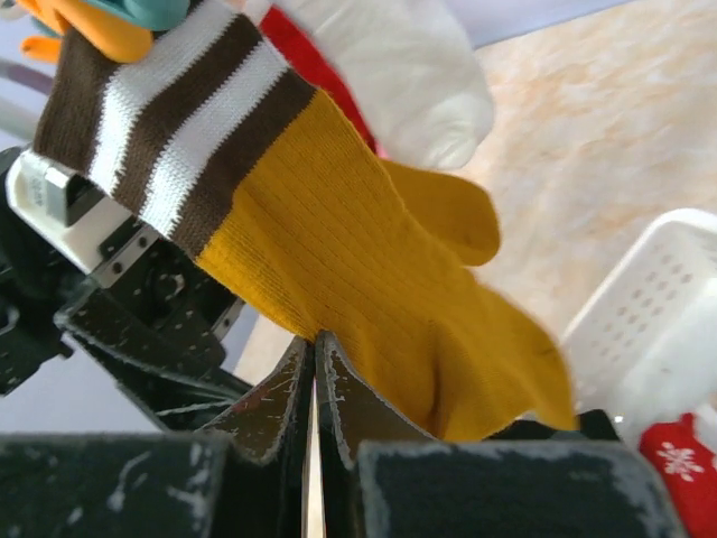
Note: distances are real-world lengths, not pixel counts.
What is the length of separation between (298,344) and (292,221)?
41 mm

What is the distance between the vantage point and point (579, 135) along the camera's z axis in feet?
1.657

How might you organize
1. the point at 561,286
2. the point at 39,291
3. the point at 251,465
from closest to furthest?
1. the point at 251,465
2. the point at 39,291
3. the point at 561,286

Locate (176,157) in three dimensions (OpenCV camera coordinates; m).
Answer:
(-0.050, -0.031, 0.131)

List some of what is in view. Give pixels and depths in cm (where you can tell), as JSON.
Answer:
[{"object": "orange clip", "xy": [95, 27], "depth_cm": 12.2}, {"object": "white sock", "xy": [392, 67]}]

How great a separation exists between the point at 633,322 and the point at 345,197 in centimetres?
28.8

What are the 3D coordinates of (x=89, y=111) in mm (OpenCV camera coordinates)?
(-75, -44, 130)

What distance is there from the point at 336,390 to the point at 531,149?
514 millimetres

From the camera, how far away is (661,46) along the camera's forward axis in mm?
476

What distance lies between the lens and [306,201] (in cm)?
14.9

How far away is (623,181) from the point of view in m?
0.448

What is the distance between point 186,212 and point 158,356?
11.2cm

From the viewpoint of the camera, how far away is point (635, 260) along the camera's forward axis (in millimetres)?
329

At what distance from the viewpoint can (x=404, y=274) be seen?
17.0 cm

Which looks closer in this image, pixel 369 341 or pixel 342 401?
pixel 342 401

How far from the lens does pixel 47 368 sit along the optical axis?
753 millimetres

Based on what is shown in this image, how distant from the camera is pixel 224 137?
13.7cm

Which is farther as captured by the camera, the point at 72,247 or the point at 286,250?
the point at 72,247
